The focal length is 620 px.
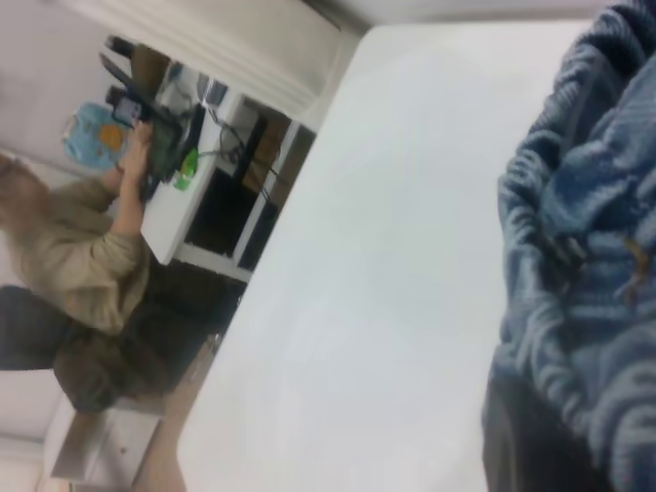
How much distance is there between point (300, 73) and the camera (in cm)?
88.3

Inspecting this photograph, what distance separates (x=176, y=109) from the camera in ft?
7.158

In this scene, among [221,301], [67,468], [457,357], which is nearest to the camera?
[457,357]

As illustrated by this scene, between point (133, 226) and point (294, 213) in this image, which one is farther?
point (133, 226)

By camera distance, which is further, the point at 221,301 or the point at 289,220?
the point at 221,301

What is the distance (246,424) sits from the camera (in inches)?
28.78

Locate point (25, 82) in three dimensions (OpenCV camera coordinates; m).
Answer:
(-1.370, -0.783, 2.900)

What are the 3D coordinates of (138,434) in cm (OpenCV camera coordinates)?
(-126.0, 124.7, 430.8)

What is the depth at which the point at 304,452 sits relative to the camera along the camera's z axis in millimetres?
612

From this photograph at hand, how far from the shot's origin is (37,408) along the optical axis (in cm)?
393.0

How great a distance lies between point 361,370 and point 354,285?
0.097 m

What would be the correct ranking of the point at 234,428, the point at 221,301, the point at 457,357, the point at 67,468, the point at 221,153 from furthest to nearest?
the point at 67,468 → the point at 221,301 → the point at 221,153 → the point at 234,428 → the point at 457,357

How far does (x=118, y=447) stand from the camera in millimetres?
4316

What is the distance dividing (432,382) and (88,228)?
217.5cm

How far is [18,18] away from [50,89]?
1.065ft

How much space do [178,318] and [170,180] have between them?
750mm

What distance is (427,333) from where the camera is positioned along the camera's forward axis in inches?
20.48

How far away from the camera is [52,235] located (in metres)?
2.303

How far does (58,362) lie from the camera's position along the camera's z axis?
2511 millimetres

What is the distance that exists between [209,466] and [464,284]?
0.443 meters

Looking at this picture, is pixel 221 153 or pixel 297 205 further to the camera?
pixel 221 153

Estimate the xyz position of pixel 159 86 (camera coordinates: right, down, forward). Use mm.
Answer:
(-663, -673, 2547)

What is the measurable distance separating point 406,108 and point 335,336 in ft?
0.841
